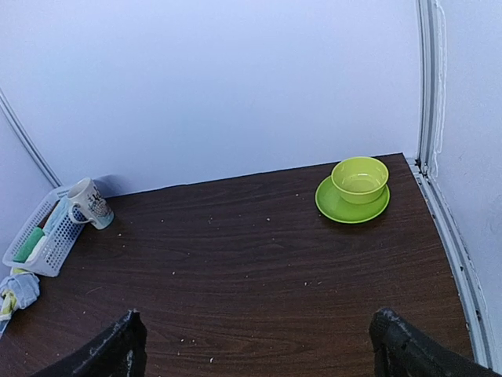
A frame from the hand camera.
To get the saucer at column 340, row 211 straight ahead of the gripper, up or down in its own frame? down
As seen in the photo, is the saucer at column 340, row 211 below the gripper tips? no
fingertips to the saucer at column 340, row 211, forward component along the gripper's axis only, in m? 0.376 m
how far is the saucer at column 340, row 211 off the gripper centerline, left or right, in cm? 16.4 cm right
